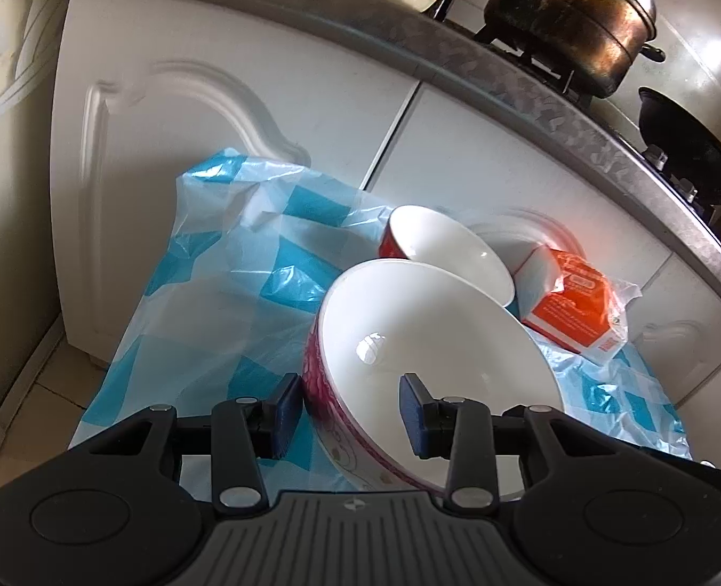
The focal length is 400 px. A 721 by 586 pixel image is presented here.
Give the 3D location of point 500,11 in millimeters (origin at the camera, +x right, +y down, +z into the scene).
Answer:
(187, -374, 405)

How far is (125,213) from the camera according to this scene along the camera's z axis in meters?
0.392

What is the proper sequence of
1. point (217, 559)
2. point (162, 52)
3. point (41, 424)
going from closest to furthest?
1. point (217, 559)
2. point (162, 52)
3. point (41, 424)

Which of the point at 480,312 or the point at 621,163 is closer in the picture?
the point at 480,312

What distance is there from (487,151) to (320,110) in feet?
0.514

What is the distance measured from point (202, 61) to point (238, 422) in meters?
0.333

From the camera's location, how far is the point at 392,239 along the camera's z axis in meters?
0.253

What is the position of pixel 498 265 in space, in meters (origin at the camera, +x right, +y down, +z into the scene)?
(0.109, -0.021, 0.299)

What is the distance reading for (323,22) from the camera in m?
0.259

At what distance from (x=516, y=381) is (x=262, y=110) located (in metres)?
0.302

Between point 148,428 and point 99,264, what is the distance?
470 mm

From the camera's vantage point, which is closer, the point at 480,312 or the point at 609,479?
the point at 609,479

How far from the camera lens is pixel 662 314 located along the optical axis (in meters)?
0.445

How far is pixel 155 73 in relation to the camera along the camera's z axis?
295 millimetres

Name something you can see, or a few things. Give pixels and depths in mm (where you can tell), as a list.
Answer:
- pot (573,13): 343 mm
- wok (695,146)

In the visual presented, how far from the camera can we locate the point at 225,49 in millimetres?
284

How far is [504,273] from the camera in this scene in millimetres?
292

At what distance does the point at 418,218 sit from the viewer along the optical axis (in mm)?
305
